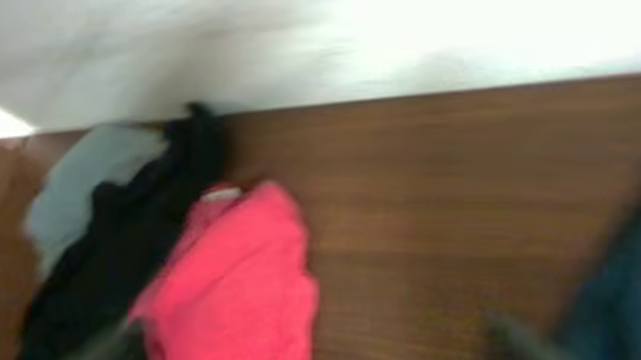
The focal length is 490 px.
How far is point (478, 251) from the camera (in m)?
0.371
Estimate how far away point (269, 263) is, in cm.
40.8
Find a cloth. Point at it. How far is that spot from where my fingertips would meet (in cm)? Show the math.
Where the fingertips would meet: pixel (316, 340), depth ≈ 9.5 cm
Cloth: pixel (224, 309), depth ≈ 38.9 cm
Ahead = object depth - fingertip depth = 38.9 - 9.5 = 29.4 cm
Right of the fingertips ≈ -7.7 cm
Down from the fingertips ≈ 7.9 cm
Straight-line distance = √(ahead² + right² + down²) = √(29.4² + (-7.7)² + 7.9²) = 31.4 cm
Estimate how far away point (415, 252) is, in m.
0.391
